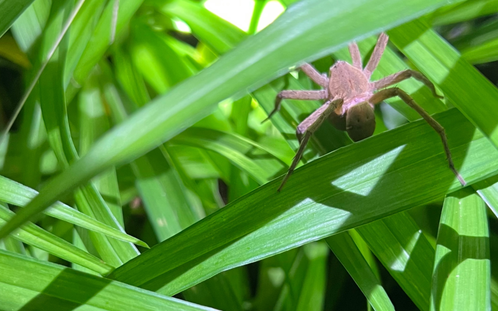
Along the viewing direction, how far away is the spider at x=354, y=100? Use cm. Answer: Somewhere near 9.2 cm.
